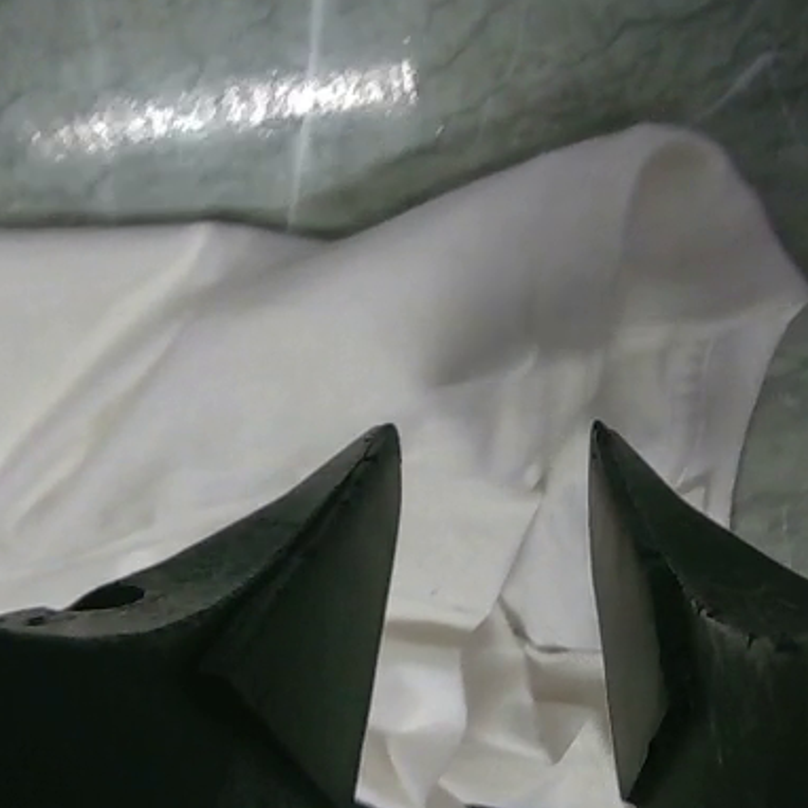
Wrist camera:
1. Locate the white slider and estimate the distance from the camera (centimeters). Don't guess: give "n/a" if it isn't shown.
n/a
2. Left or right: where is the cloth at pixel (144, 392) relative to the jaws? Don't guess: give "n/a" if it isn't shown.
left
